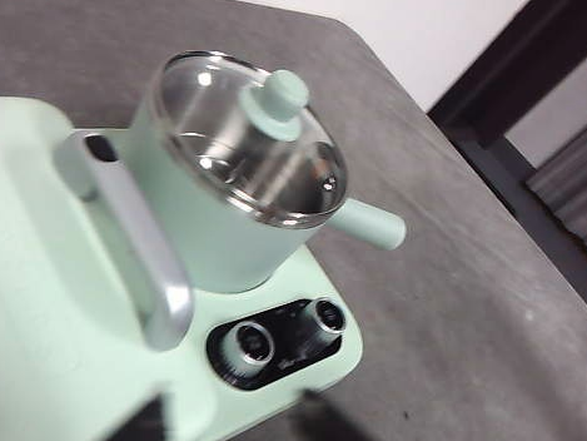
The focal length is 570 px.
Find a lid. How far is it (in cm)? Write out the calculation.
Position in the image: (240, 125)
Opposite edges: (176, 56), (332, 212)
Apparent size = sqrt((332 - 176)^2 + (212 - 56)^2) = 221 px
True size ≈ 15.2 cm
Distance = focal length * true size / apparent size = 570 * 15.2 / 221 = 39.2 cm
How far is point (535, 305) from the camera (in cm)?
77.3
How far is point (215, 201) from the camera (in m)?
0.344
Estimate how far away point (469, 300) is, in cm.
69.8
